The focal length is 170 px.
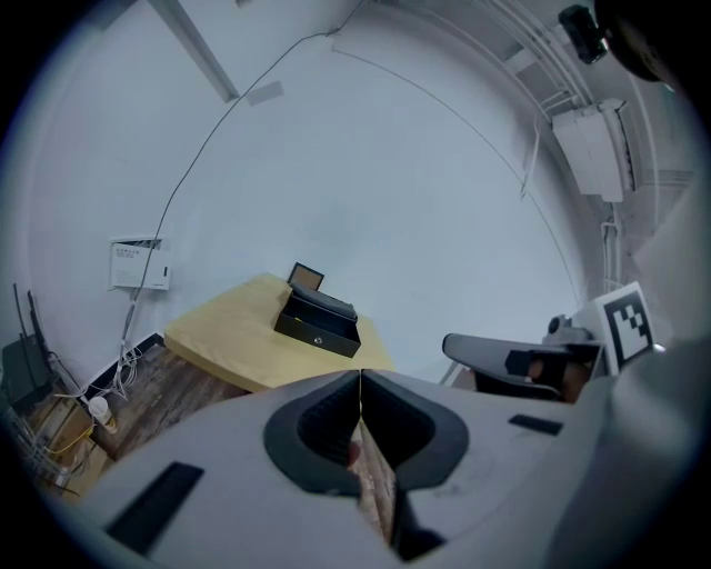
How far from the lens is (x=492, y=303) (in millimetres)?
1023

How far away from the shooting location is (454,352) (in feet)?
0.418

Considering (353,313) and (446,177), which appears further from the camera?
(446,177)

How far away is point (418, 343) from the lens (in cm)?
99.1

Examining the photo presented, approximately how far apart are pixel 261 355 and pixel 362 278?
609 mm

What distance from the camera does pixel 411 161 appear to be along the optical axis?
73.4cm

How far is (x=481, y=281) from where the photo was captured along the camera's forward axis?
3.152 feet

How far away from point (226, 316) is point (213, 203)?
2.215 feet

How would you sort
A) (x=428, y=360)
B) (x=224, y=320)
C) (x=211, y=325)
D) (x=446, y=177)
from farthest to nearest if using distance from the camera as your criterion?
1. (x=428, y=360)
2. (x=446, y=177)
3. (x=224, y=320)
4. (x=211, y=325)

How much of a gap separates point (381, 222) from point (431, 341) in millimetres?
795

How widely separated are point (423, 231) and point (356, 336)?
654 millimetres

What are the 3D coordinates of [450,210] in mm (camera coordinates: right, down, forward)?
(526, -417, 823)

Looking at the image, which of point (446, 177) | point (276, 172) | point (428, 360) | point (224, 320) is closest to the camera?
point (224, 320)

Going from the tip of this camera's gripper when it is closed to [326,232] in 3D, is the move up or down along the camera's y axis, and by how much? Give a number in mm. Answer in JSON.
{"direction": "up", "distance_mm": 300}

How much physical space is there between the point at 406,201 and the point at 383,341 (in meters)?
0.781

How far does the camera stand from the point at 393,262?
0.847m

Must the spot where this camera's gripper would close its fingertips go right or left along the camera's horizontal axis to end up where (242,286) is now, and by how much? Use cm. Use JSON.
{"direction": "left", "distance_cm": 40.6}

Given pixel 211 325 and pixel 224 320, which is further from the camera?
pixel 224 320

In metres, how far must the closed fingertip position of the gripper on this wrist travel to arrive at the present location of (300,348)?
0.338

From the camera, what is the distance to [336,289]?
83.8 cm

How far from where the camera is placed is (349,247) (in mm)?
798

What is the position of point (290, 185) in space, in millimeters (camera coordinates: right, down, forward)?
(-307, -467, 686)

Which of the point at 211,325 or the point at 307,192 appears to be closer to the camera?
the point at 211,325

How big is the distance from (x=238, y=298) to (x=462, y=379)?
143.1 centimetres

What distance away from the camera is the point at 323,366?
0.378 meters

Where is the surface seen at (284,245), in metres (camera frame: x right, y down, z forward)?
(-0.339, -0.189, 0.749)

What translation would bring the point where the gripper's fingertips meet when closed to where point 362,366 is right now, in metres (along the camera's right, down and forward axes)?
(0.010, 0.180, 0.343)
